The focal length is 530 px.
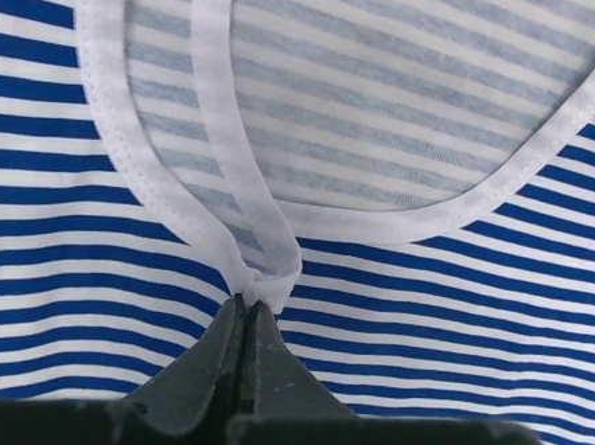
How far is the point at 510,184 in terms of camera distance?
0.206 meters

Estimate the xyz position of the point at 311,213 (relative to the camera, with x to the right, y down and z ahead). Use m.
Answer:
(0.005, -0.003, 0.184)

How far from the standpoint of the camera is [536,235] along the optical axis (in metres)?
0.218

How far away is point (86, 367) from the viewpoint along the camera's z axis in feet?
0.576

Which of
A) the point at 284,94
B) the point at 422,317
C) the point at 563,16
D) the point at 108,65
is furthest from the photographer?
the point at 422,317

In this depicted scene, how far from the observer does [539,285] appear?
0.746ft

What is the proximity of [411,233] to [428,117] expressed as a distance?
0.138 feet

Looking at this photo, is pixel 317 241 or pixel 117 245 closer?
pixel 117 245

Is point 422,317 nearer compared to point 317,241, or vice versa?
point 317,241

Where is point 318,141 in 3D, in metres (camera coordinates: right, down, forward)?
(0.007, -0.027, 0.177)

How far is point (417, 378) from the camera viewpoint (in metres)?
0.224

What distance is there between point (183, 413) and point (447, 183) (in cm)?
15.1

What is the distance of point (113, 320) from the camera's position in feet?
0.567

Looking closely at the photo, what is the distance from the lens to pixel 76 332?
0.558 feet

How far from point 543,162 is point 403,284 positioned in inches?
2.79

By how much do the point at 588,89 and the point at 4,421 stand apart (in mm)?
221

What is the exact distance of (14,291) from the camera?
0.518 ft

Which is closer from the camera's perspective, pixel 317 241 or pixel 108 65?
pixel 108 65

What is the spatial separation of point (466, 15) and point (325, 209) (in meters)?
0.078

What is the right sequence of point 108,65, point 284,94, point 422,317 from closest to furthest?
point 108,65, point 284,94, point 422,317

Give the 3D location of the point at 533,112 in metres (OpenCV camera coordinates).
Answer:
(0.086, -0.040, 0.199)

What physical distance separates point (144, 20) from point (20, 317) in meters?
0.099

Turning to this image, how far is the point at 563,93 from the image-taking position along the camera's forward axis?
0.200 metres
